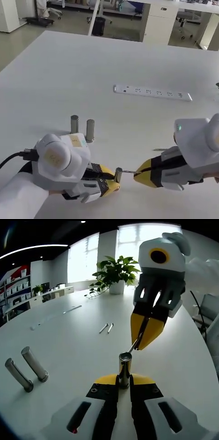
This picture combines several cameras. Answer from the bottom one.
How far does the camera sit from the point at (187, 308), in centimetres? 169 cm.
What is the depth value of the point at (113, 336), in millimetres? 244 mm.
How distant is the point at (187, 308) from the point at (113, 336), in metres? 2.39 m.
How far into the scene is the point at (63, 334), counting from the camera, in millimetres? 258 mm.
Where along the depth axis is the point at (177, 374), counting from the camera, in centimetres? 13 cm.
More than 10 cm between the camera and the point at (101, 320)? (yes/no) Yes.
